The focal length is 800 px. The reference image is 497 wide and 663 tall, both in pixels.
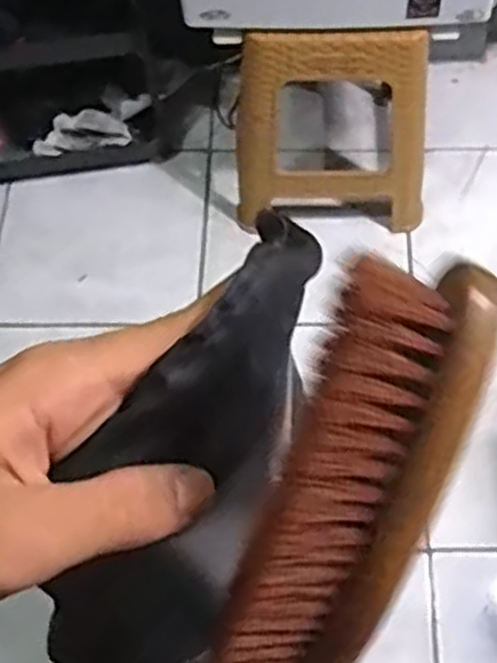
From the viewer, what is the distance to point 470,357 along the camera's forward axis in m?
0.185

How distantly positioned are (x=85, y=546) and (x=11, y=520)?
0.019 meters

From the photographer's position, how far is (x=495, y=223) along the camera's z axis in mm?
1541

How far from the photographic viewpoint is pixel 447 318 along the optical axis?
18.5 cm

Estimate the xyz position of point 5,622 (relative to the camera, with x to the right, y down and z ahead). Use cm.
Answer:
(-36.1, 43.3, 127.1)

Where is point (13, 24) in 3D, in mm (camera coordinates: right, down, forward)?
(-372, -489, 1269)

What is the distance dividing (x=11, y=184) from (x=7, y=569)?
59.51 inches

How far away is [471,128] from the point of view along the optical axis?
5.356 ft

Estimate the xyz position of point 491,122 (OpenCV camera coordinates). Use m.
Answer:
(0.521, -0.447, 1.638)

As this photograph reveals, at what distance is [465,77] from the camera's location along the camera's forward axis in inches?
66.55

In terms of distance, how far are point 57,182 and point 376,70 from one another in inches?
28.87

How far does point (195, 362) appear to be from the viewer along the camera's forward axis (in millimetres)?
223

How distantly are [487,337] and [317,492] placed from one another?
0.183ft

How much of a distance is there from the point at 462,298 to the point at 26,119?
1.562m

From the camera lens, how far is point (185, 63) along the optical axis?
1.534 metres

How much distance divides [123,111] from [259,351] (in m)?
1.386

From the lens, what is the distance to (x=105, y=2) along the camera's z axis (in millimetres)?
1333

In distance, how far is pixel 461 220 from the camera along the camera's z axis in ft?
5.127
